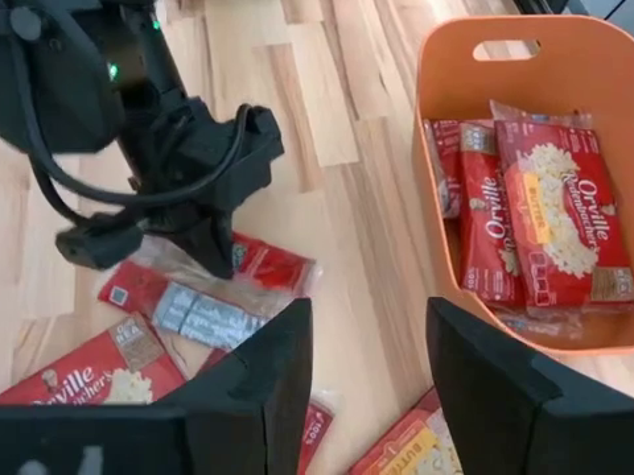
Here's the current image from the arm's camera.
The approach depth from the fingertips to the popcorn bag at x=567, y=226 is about 0.230 m.
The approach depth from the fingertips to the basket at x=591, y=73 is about 0.312 m.
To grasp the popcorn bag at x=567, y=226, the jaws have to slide right.
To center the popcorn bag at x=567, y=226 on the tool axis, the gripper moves 0.177 m to the right and 0.054 m down.
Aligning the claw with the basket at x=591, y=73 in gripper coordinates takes 0.218 m to the right and 0.063 m up.
